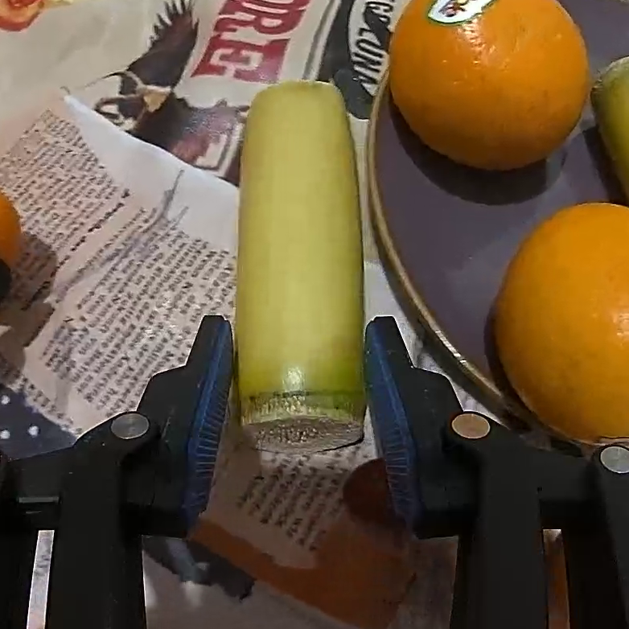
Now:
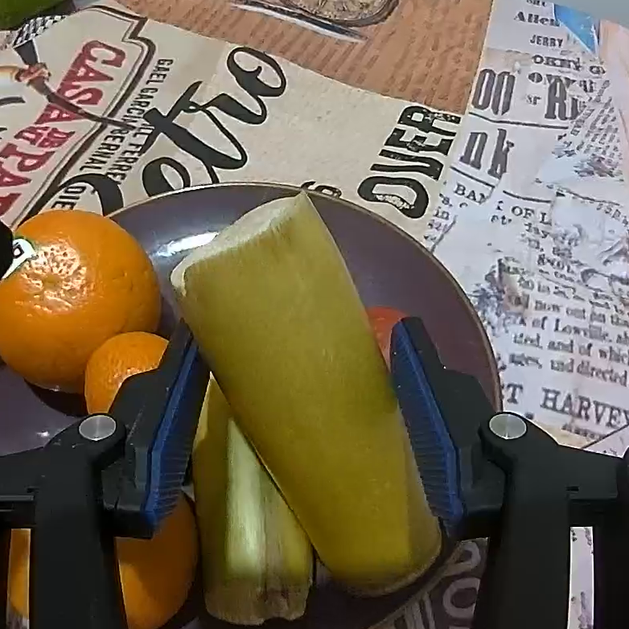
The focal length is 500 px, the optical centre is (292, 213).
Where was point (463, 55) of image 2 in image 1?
out of view
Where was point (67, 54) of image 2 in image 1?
out of view
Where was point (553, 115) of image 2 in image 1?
out of view
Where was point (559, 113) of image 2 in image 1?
out of view
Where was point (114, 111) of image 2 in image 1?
out of view
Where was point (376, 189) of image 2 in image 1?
out of view
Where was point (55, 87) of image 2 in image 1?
out of view
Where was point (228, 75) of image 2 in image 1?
out of view
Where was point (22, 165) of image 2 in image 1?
out of view
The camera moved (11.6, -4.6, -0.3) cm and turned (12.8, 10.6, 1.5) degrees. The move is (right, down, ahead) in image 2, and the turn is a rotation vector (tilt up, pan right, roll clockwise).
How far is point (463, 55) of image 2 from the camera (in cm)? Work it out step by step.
Same point in image 1: out of view, so can't triangulate
Depth by eye ~ 38.2 cm
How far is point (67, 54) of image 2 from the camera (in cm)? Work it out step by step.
Same point in image 1: out of view, so can't triangulate
Depth by eye ~ 34.7 cm
